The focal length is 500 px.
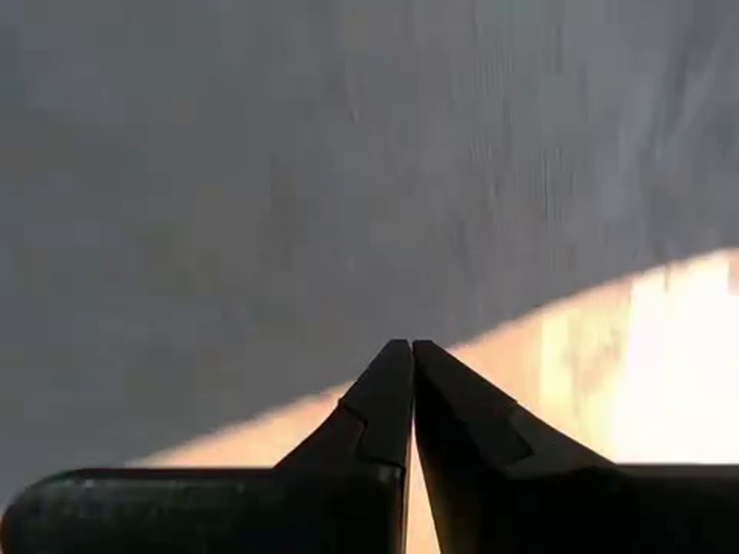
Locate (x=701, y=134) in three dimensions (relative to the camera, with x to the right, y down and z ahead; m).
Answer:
(0.128, -0.055, 0.191)

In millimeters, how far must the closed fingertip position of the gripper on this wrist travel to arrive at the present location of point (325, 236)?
54

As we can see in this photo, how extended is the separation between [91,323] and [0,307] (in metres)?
0.020

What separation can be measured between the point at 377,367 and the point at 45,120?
9.6 centimetres

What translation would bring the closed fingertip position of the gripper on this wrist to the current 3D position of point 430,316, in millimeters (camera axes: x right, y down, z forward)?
(10, -6, 57)

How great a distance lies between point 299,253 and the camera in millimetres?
144

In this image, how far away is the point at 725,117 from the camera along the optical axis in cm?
19.4

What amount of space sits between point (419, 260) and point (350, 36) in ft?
0.224

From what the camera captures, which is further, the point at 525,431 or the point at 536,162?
the point at 536,162

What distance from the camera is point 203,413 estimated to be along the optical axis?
5.74 inches

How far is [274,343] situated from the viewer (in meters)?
0.149

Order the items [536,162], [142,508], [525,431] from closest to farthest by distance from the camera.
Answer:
[142,508], [525,431], [536,162]

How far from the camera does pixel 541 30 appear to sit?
15.5cm

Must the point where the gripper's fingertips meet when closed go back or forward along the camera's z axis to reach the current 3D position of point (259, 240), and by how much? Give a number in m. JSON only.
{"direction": "forward", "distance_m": 0.030}

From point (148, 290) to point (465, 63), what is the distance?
0.366 feet

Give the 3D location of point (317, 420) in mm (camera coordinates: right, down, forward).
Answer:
(-16, 46, 159)

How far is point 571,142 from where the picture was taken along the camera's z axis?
0.170 metres

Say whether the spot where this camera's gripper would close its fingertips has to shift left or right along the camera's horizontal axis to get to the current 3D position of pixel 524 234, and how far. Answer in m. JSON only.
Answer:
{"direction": "right", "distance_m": 0.043}

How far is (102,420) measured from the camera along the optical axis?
13.6 cm

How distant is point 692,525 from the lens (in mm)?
35

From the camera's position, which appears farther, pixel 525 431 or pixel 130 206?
pixel 130 206

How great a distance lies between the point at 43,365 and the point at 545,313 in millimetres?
159

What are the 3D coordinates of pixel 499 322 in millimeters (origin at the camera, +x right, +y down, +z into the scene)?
(46, 16, 176)

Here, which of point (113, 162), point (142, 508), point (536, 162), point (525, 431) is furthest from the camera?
point (536, 162)

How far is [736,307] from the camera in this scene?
0.225 m

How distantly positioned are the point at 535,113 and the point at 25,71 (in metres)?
0.141
